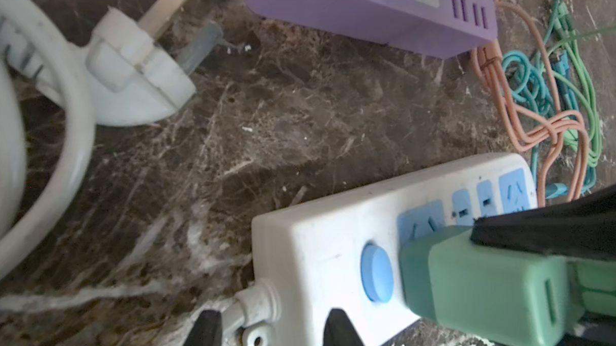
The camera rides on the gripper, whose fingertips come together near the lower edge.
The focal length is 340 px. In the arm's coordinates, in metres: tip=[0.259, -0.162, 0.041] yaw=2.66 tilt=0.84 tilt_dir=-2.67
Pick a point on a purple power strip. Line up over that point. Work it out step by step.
Purple power strip: pixel (358, 3)
Spot straight below the gripper: (235, 314)
Error right in the picture ≈ 0.049 m
Error up in the picture ≈ 0.110 m
Picture right, in the arm's axes = (cos(yaw), sin(yaw)) = (cos(2.66), sin(2.66)) = (-0.886, 0.463)
Picture up, in the arm's axes = (-sin(yaw), cos(yaw)) = (-0.463, -0.886)
Move = error right · picture right + error up · picture up = 0.049 · (-0.886, 0.463) + 0.110 · (-0.463, -0.886) = (-0.094, -0.075) m
New position = tip + move = (0.259, -0.162) + (-0.094, -0.075) = (0.165, -0.237) m
Length of the move = √((-0.094)² + (-0.075)²) = 0.120 m
Lined up already (within 0.02 m)? 0.120 ≥ 0.02, so no
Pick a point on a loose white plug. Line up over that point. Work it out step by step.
Loose white plug: pixel (130, 69)
Spot straight below the gripper: (235, 314)
Error right in the picture ≈ -0.039 m
Error up in the picture ≈ 0.066 m
Picture right, in the arm's axes = (cos(yaw), sin(yaw)) = (cos(2.66), sin(2.66)) = (-0.886, 0.463)
Picture up, in the arm's axes = (-sin(yaw), cos(yaw)) = (-0.463, -0.886)
Move = error right · picture right + error up · picture up = -0.039 · (-0.886, 0.463) + 0.066 · (-0.463, -0.886) = (0.004, -0.077) m
New position = tip + move = (0.259, -0.162) + (0.004, -0.077) = (0.263, -0.239) m
Length of the move = √(0.004² + (-0.077)²) = 0.077 m
Lined up already (within 0.02 m)? 0.077 ≥ 0.02, so no
